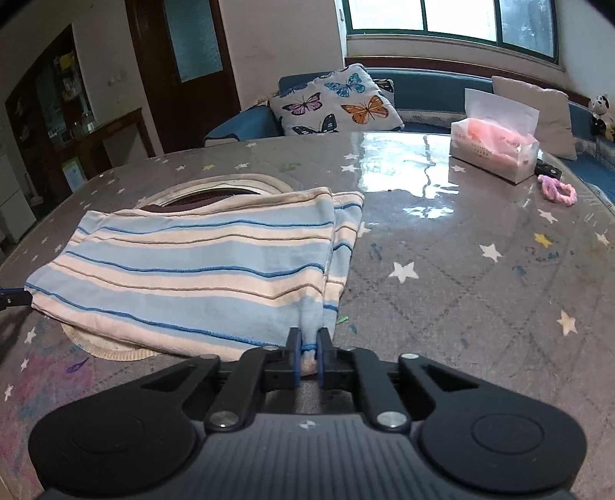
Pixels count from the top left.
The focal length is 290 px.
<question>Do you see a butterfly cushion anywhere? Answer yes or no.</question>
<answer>yes</answer>
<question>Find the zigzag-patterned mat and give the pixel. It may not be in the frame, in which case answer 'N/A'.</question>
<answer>N/A</answer>
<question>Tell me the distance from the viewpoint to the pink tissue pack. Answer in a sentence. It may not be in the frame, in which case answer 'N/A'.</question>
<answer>That's 1.0 ft.</answer>
